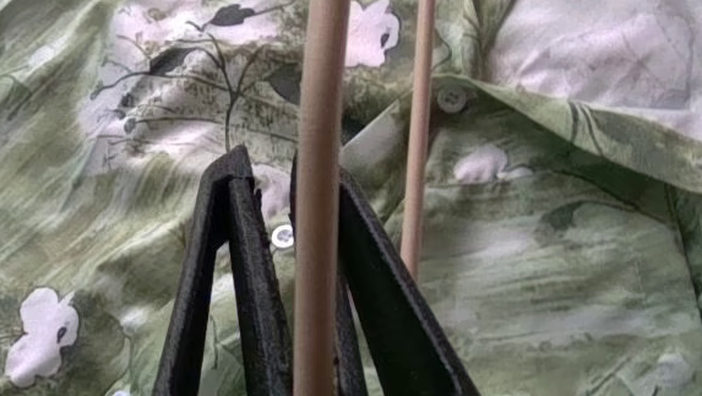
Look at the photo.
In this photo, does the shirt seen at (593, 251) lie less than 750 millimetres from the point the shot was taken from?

yes

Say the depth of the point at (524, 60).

368 millimetres

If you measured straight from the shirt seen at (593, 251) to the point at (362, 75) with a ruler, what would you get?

127 millimetres

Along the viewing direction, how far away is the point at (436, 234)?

338 millimetres

